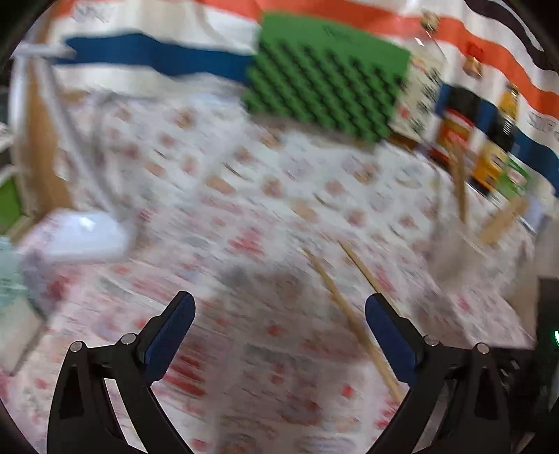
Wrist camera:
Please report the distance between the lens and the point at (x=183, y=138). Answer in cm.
roughly 26.5 cm

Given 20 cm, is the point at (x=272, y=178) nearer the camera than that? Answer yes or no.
no

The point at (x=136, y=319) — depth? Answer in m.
roughly 0.146 m

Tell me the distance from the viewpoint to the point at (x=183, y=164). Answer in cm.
roughly 28.6 cm

